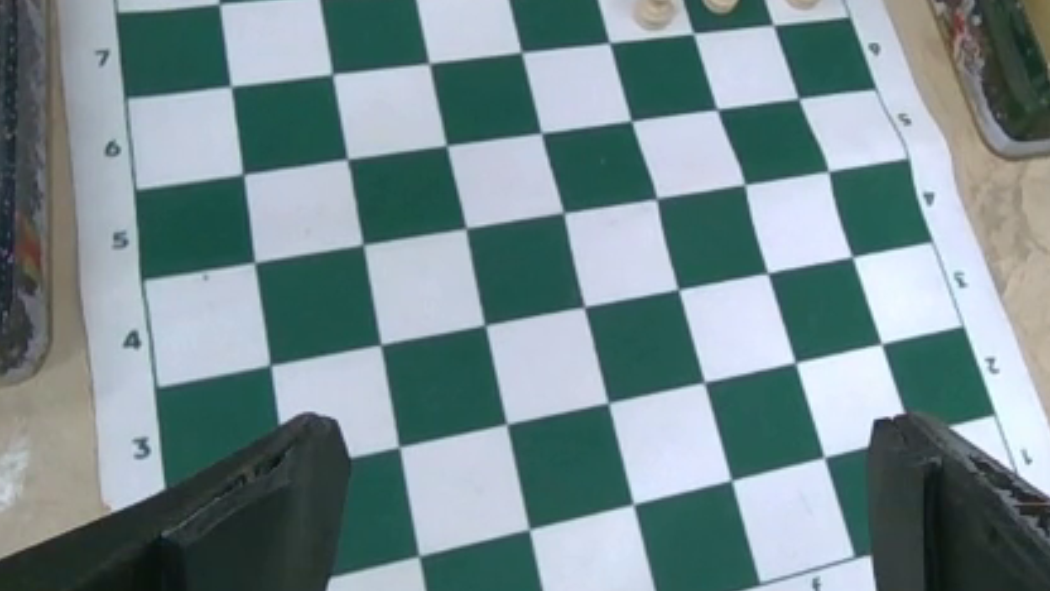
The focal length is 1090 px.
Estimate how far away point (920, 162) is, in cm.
45.7
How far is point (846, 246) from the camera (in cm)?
43.5
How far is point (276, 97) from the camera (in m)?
0.404
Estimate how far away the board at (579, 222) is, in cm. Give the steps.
True size ~ 33.4 cm
Endpoints: (93, 369), (929, 118)
Apparent size = sqrt((929 - 93)**2 + (369 - 118)**2) = 873 px
Distance from the camera = focal length * true size / apparent size = 1090 * 33.4 / 873 = 41.7 cm
